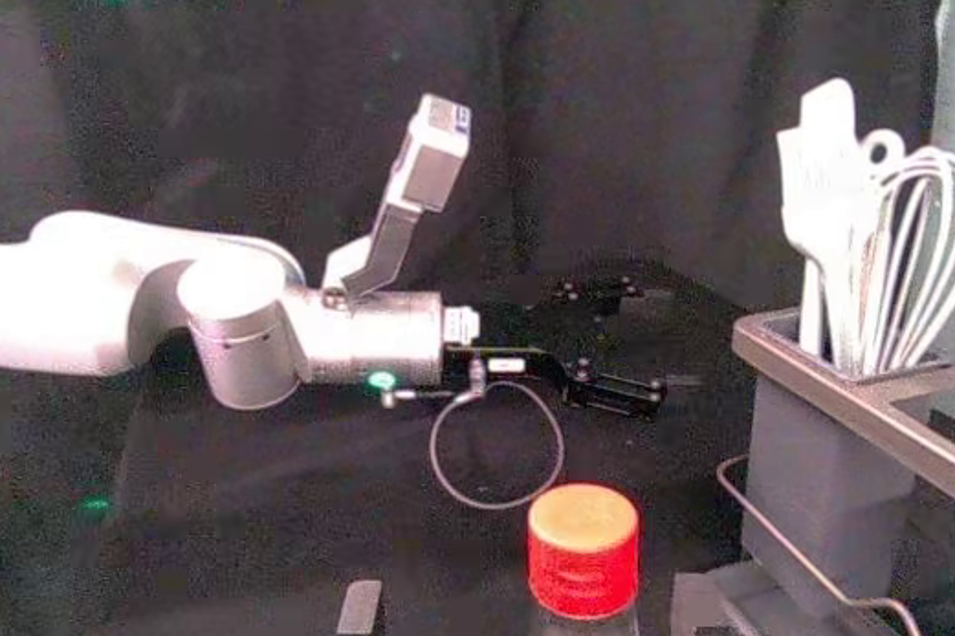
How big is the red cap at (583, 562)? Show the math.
Real size ≈ 3.5 cm
Edge pixels: (583, 484), (583, 618)
Size in pixels = 618 − 484 = 134 px
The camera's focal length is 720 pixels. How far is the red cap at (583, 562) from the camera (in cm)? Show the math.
Depth = focal length × real size / size in pixels = 720 × 3.5 / 134 = 18.8 cm
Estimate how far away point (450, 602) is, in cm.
40.3
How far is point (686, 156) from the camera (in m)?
0.887
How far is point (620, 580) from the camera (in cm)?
18.5
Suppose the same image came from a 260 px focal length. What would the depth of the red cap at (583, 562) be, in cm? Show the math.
Depth = focal length × real size / size in pixels = 260 × 3.5 / 134 = 6.8 cm
